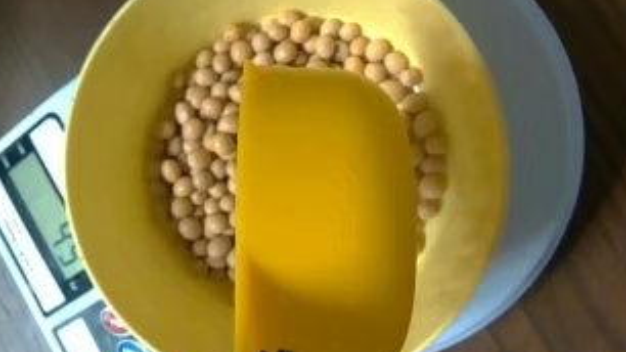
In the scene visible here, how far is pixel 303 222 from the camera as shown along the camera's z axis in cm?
11.2

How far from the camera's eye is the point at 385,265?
0.116 meters

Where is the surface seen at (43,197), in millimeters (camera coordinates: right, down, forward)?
(-108, 9, 256)

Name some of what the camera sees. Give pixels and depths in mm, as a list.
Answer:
- yellow scoop [322,215]: 113 mm
- bowl [111,134]: 193 mm

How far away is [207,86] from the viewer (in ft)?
0.674

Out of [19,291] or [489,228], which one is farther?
[19,291]

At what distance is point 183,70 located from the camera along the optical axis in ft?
0.678

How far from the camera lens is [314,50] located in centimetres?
20.2

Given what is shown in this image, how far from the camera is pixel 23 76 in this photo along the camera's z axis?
274 mm

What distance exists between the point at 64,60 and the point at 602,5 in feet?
0.664

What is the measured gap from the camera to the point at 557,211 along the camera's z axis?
0.203 metres

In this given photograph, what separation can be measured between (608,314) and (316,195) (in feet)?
0.537

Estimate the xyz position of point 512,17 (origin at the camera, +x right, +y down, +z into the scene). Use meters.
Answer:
(0.056, -0.045, 0.201)

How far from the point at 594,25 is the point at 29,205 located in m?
0.217

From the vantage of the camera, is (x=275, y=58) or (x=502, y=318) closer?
(x=275, y=58)

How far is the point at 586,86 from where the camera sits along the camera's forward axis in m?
0.234

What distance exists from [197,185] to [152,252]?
25 millimetres
